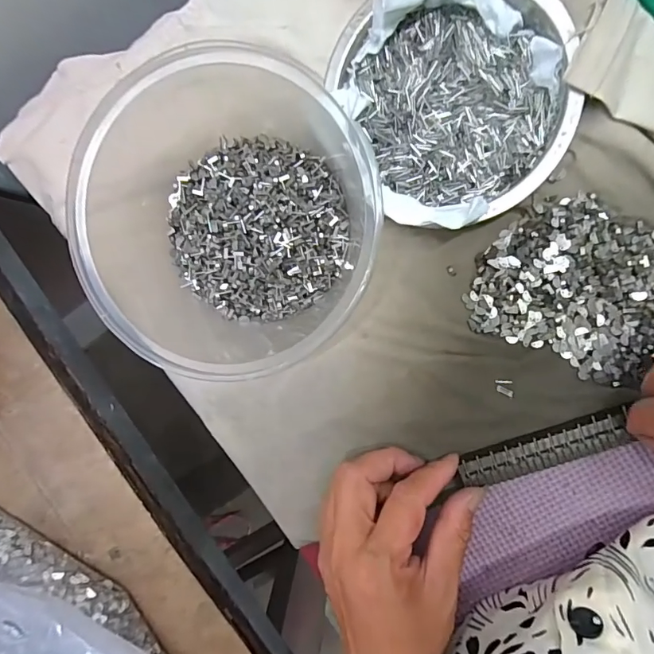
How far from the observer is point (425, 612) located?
0.711ft

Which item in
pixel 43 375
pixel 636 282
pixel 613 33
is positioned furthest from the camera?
pixel 43 375

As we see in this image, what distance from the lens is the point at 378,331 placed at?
25.6 centimetres

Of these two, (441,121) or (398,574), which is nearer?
(398,574)

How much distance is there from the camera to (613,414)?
0.779 feet

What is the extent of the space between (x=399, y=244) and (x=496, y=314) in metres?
0.066

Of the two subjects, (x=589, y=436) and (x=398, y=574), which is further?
(x=589, y=436)

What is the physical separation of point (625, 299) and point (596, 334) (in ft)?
0.073

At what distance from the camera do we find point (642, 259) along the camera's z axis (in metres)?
0.226

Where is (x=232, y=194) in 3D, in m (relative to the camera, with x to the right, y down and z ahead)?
(-0.051, -0.072, 0.243)

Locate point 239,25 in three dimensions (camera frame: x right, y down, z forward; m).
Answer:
(-0.051, -0.174, 0.258)

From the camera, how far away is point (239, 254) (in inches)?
9.66

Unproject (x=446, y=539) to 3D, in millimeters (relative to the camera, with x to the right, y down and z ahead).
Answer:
(63, 112, 237)

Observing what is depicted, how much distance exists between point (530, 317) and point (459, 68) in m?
0.135

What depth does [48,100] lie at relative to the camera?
0.282m

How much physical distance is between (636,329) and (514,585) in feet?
0.530

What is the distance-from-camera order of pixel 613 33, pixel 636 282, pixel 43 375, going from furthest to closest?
pixel 43 375 → pixel 636 282 → pixel 613 33

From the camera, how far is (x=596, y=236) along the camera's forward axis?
0.755 feet

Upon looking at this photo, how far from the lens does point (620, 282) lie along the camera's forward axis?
0.229 m

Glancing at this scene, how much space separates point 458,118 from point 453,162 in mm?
23

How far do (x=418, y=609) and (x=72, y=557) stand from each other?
0.204 metres

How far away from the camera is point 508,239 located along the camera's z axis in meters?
0.240

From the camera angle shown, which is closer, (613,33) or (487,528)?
(613,33)
